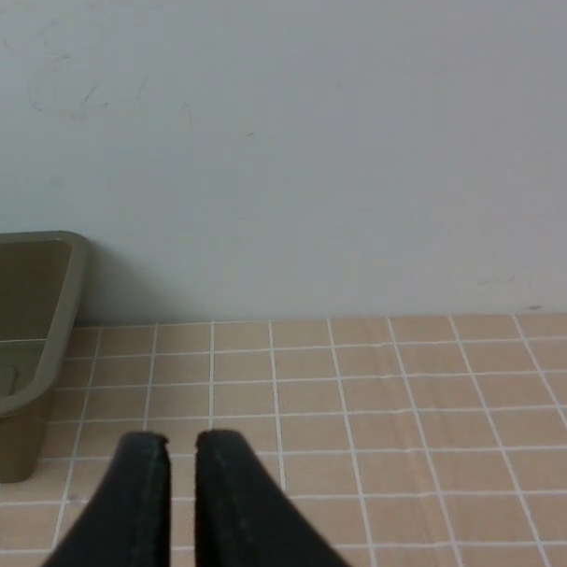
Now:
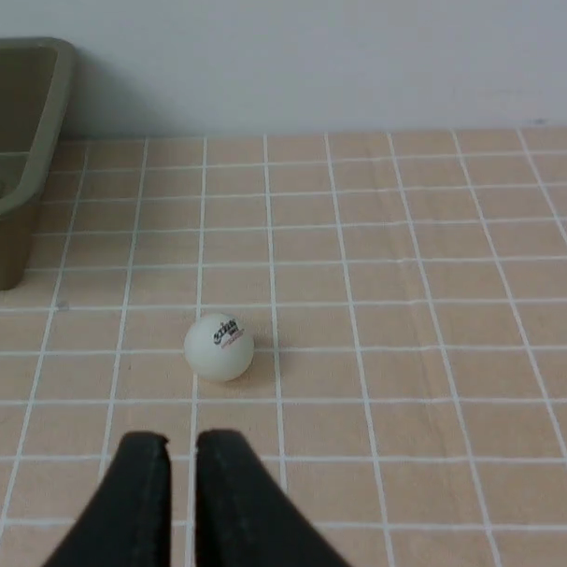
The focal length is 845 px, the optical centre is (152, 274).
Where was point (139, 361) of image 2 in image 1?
hidden
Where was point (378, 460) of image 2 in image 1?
out of view
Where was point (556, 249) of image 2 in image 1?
[559, 438]
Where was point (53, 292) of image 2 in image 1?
[65, 484]
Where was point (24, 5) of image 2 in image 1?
[41, 205]
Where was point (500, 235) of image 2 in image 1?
[503, 424]
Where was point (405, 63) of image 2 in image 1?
[400, 255]
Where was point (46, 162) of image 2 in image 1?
[60, 357]
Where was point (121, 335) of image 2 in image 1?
hidden
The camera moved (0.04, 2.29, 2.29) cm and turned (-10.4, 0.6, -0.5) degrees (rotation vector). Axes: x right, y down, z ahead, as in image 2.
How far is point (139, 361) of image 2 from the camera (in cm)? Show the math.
Match in image 1: hidden, so can't triangulate
Depth ≈ 51.0 cm
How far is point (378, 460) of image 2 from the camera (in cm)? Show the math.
Match in image 1: out of view, so can't triangulate
Depth ≈ 44.3 cm
